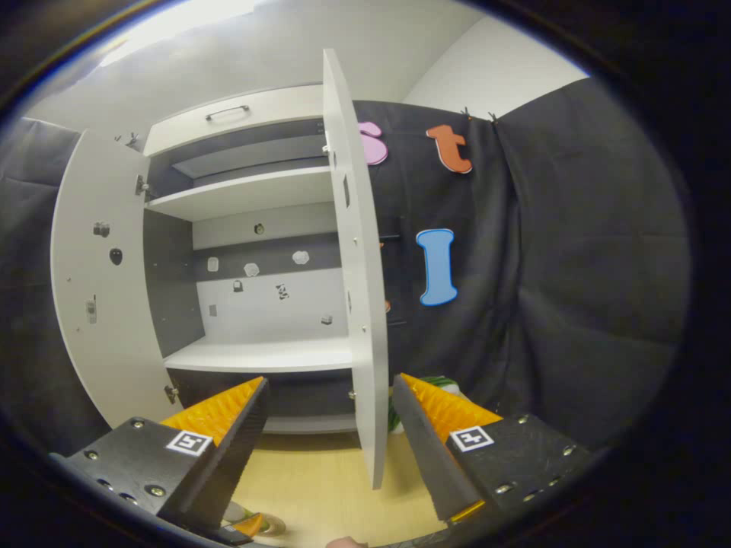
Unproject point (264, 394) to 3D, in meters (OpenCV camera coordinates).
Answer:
(-0.057, 0.082, 0.120)

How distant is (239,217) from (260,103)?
41.4 centimetres

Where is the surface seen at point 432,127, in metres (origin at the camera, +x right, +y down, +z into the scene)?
(0.315, -0.703, 0.843)

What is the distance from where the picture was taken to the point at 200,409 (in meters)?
0.081

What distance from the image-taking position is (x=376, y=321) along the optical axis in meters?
0.217

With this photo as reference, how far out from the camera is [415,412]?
10.4 cm

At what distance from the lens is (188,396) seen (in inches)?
18.97

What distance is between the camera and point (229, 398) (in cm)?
10.0

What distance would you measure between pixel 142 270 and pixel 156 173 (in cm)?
30.7

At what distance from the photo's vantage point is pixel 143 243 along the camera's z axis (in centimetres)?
39.6

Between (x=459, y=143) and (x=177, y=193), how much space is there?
1.054 m

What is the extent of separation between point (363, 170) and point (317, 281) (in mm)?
566

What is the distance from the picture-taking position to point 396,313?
87.1cm

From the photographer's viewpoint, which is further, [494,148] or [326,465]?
[494,148]

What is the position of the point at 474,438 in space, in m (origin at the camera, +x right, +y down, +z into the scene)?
(0.044, 0.068, 0.065)

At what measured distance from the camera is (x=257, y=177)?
0.446m

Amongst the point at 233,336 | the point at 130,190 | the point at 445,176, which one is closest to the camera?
the point at 130,190

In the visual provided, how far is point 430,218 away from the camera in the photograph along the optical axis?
85.6 cm

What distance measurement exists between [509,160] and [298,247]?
3.408ft

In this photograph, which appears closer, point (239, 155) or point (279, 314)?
point (239, 155)

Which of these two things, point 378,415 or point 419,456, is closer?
point 419,456

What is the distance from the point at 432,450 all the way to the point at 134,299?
596mm

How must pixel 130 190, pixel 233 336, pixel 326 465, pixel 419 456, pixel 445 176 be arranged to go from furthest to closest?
pixel 445 176
pixel 233 336
pixel 326 465
pixel 130 190
pixel 419 456
